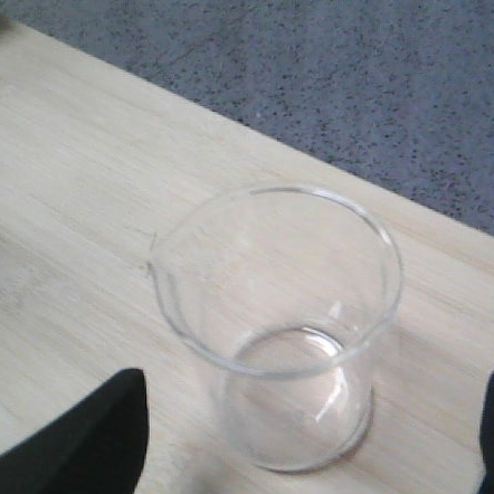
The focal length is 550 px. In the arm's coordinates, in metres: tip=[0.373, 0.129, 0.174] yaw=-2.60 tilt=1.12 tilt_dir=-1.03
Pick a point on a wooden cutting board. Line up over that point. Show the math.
Wooden cutting board: pixel (87, 161)
Where the gripper would land: (326, 404)
Offset right in the image ≈ -0.092 m
Offset up in the image ≈ 0.122 m
Image right, in the arm's axes = (cos(yaw), sin(yaw)) = (cos(-2.60), sin(-2.60)) = (-0.857, -0.516)
Image up, in the arm's axes = (-sin(yaw), cos(yaw)) = (0.516, -0.857)
Move = offset right * image right + offset up * image up = -0.092 * (-0.857, -0.516) + 0.122 * (0.516, -0.857) = (0.142, -0.057) m
Target = tip + move = (0.373, 0.129) + (0.142, -0.057) = (0.515, 0.072) m
Length of the move = sqrt(0.142^2 + (-0.057)^2) = 0.153 m
Lined up before the move (within 0.02 m)? 0.153 >= 0.02, so no
